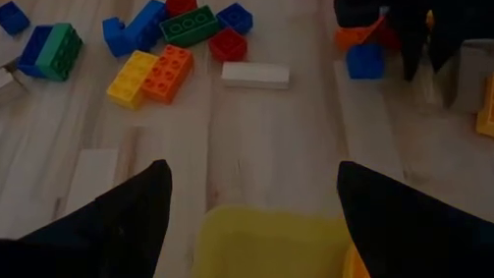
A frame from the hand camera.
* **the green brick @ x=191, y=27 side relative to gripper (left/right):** Left
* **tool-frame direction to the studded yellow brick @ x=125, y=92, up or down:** Down
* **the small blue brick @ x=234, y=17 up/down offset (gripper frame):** Up 0.045 m
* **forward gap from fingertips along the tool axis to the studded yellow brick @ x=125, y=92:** 0.229 m
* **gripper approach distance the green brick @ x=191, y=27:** 0.294 m
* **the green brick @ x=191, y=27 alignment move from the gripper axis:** Left 0.058 m, up 0.033 m
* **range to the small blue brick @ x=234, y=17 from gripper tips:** 0.304 m
